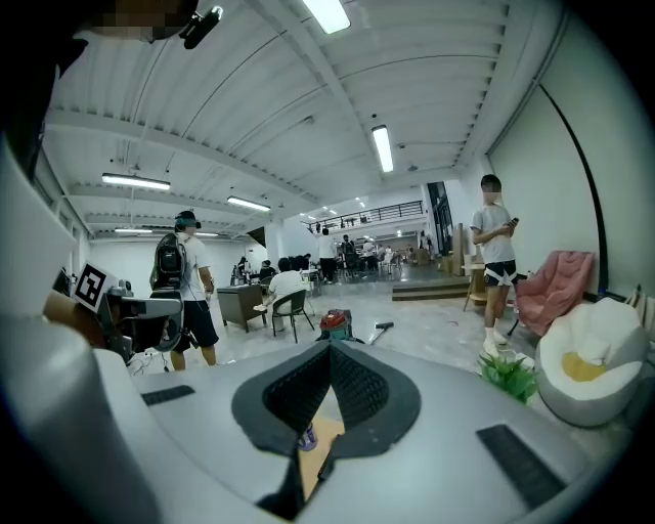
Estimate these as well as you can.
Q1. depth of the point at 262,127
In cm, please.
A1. 151.8 cm

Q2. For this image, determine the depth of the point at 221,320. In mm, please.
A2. 2756 mm

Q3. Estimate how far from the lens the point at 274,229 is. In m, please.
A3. 4.629 m

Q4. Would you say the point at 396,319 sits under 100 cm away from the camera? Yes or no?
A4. No

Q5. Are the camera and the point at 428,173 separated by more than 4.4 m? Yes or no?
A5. No

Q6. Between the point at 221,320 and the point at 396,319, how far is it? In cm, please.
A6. 335.5 cm

